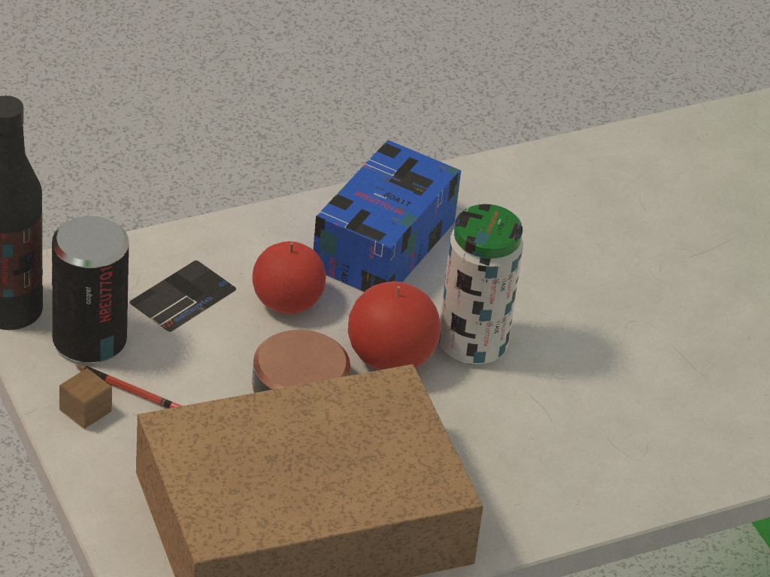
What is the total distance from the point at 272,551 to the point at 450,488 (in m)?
0.162

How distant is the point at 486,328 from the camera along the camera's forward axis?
2.412 meters

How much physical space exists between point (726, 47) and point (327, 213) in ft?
5.393

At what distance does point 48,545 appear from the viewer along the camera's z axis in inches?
125.25

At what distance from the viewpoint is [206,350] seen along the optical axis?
243.5 centimetres

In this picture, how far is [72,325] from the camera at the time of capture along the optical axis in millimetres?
2378

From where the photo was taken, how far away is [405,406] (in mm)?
2300

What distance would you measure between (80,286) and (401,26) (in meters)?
1.704

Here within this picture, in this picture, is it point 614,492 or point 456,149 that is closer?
point 614,492

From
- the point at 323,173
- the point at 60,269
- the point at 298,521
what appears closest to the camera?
the point at 298,521

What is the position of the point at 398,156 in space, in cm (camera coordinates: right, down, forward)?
(1.3, -12.4, 255.3)

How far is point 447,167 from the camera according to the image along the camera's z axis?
2.547 meters

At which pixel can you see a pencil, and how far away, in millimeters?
(131,388), 2382 millimeters

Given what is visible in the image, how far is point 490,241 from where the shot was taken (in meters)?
2.355

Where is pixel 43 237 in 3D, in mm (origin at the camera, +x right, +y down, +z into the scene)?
(-447, -67, 3578)

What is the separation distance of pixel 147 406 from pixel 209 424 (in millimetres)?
126

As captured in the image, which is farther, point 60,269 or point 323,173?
point 323,173

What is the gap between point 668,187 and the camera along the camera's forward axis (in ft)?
8.711
